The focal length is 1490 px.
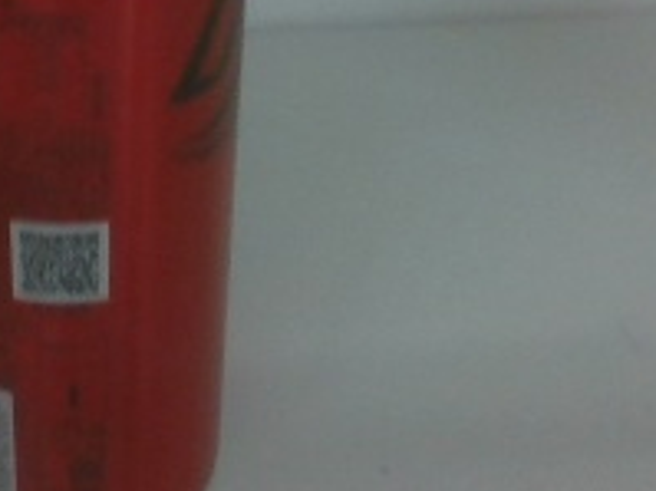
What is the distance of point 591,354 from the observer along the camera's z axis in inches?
13.86

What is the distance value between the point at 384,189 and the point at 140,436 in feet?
0.53

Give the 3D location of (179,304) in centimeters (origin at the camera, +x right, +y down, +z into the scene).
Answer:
(-2.4, 1.0, 24.4)

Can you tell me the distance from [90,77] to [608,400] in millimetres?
175

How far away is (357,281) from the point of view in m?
0.37

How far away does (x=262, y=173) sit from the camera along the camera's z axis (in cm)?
40.2

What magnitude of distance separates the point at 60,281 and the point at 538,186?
0.685 ft

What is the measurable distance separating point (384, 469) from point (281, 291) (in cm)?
6.3

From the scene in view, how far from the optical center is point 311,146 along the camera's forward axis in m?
0.41

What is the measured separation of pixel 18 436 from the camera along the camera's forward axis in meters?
0.25

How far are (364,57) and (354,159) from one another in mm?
55

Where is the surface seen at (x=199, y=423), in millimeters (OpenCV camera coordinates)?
(-23, 32, 271)

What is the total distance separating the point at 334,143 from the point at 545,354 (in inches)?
3.86

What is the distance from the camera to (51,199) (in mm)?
216

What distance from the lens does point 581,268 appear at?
0.38 meters

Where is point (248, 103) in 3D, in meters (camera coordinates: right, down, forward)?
(-0.023, -0.041, 0.428)

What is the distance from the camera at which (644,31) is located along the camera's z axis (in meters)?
0.48

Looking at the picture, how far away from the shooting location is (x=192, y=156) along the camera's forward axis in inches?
8.94
